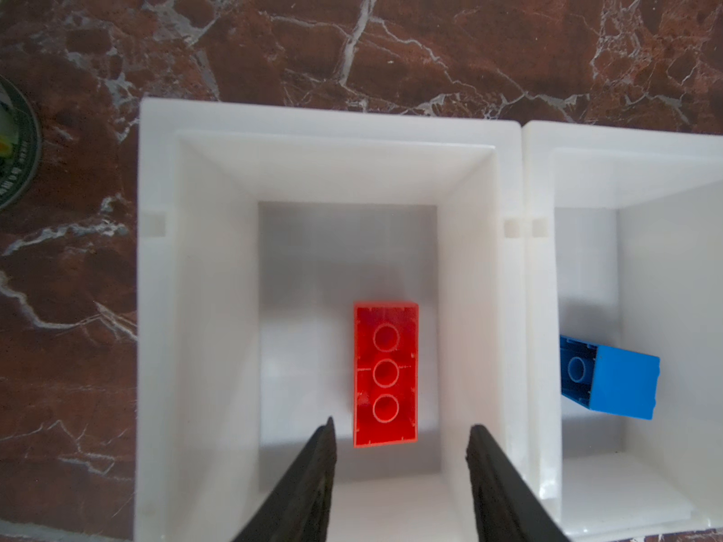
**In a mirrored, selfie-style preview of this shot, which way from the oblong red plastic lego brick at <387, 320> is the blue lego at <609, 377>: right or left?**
left

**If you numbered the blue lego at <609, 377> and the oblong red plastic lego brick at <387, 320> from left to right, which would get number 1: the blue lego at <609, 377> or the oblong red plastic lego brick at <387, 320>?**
the oblong red plastic lego brick

